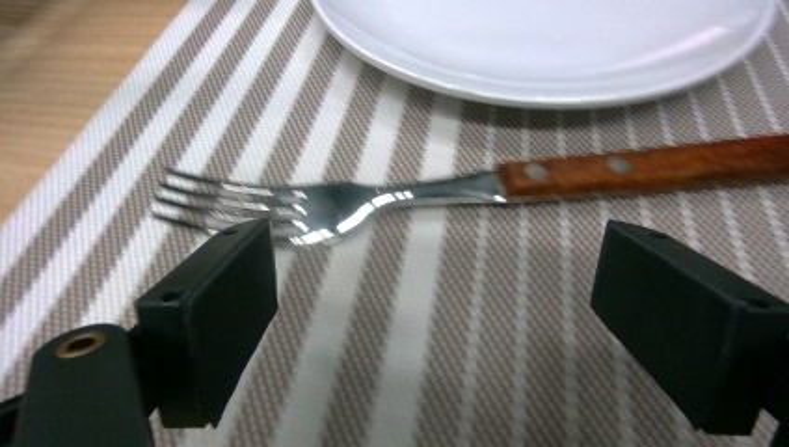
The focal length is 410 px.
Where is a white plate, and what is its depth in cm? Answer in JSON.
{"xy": [548, 45], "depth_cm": 17.1}
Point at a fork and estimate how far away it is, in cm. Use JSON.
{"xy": [466, 192], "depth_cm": 13.1}
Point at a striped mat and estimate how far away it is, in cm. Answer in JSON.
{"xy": [391, 373], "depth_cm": 10.7}
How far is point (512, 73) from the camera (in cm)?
15.3
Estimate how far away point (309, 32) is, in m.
0.193
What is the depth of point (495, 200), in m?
0.128
